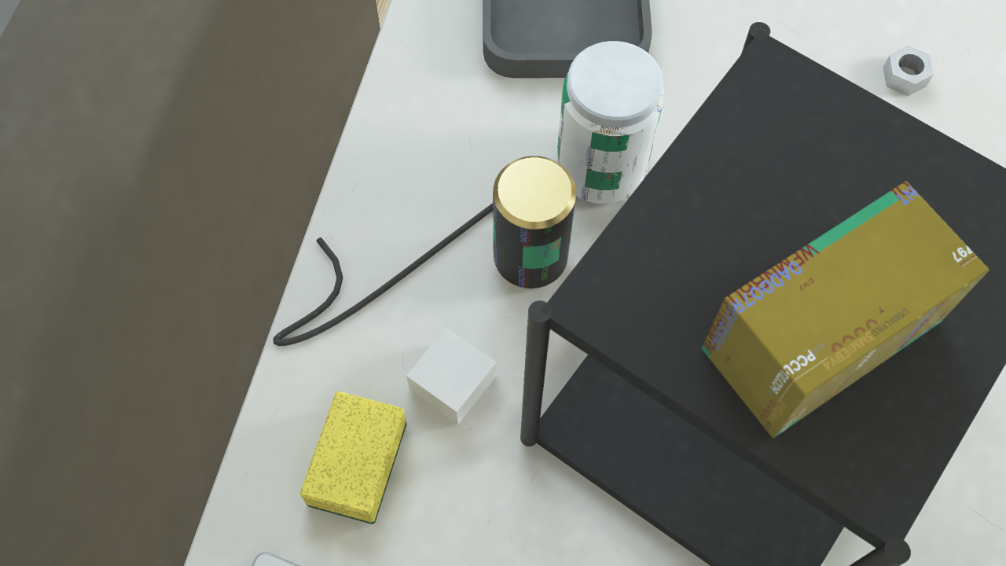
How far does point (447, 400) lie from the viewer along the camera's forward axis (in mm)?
899

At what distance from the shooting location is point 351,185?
1.019 m

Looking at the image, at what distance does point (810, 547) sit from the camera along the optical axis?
867 millimetres

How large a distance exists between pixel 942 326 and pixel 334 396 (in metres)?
0.464

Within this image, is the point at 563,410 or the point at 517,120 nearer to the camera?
the point at 563,410

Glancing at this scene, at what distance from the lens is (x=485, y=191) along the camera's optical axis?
1.017 metres

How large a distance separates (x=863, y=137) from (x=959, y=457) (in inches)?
13.06

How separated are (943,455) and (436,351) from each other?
415 millimetres

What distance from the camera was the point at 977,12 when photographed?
1.104 meters

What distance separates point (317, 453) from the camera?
34.50 inches

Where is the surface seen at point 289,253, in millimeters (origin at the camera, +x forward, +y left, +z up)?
(1729, 331, 46)

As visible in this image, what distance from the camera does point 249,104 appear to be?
1414 mm

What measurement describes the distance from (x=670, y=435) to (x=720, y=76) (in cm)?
37.0

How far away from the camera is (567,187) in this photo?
0.879 meters

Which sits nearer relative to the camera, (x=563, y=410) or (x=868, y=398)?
(x=868, y=398)

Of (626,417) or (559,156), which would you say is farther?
(559,156)

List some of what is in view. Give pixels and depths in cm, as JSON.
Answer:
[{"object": "can", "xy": [533, 221], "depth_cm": 86.7}]

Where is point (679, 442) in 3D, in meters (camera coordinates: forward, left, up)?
(0.902, -0.143, -0.130)
